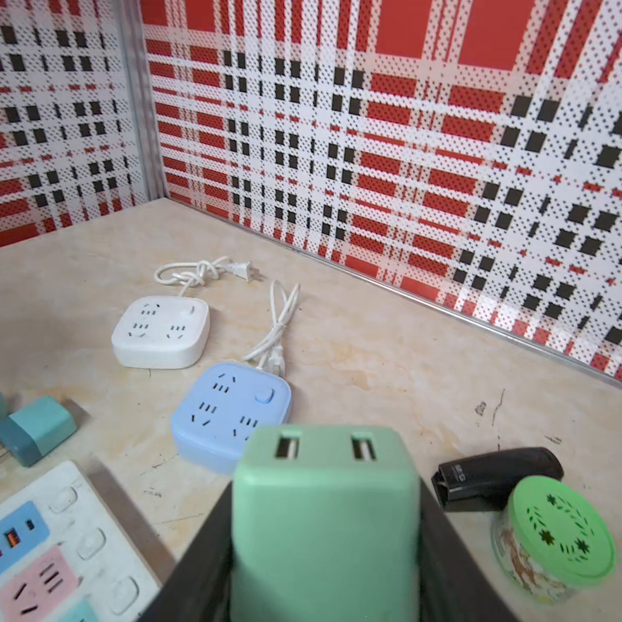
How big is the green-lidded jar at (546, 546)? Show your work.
Actual size ≈ 7.9 cm
Opposite edges: (514, 579), (589, 504)
Size in pixels = sqrt((589 - 514)^2 + (579 - 504)^2) = 106 px
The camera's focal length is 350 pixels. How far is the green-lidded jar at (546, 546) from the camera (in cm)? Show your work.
Distance = focal length * actual size / size in pixels = 350 * 7.9 / 106 = 26.1 cm
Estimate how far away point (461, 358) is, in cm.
46.6
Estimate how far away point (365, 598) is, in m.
0.073
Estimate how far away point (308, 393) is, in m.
0.395
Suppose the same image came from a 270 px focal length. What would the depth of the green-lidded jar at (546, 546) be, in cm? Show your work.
Distance = focal length * actual size / size in pixels = 270 * 7.9 / 106 = 20.1 cm
